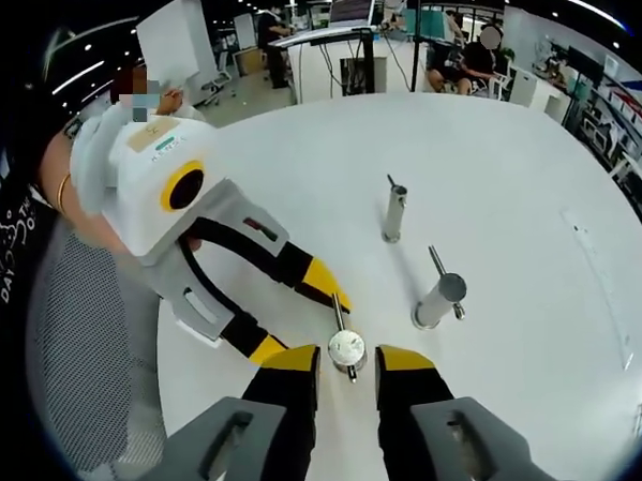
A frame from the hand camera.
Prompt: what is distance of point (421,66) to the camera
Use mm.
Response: In this image, the depth of point (421,66) is roughly 1434 millimeters.

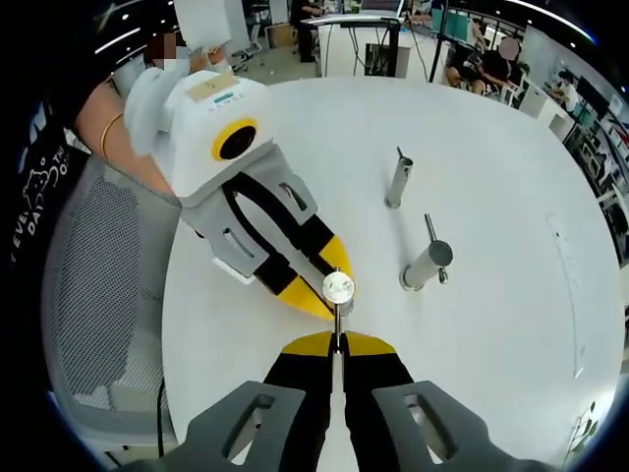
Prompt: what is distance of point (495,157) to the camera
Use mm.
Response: In this image, the depth of point (495,157) is roughly 257 millimeters.

